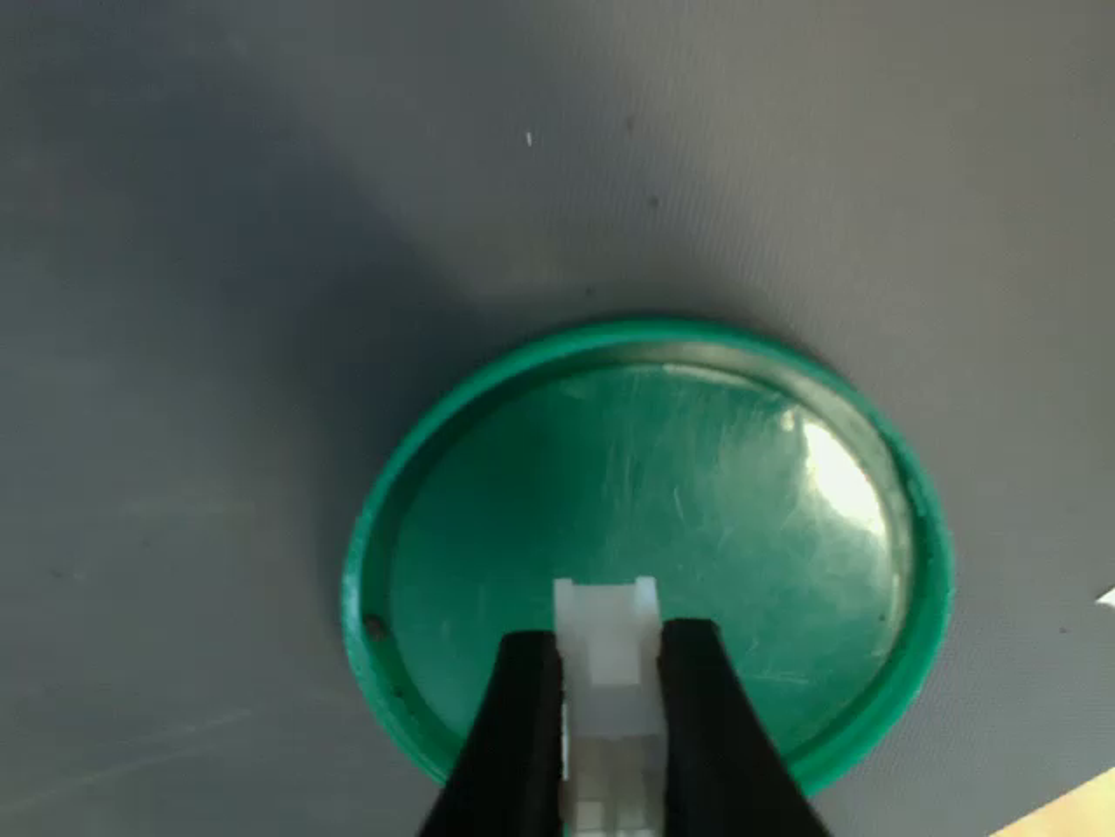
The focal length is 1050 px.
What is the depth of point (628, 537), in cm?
15.4
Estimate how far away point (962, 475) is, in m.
0.155
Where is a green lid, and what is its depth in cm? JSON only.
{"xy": [730, 506], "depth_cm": 15.3}
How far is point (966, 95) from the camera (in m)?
0.133
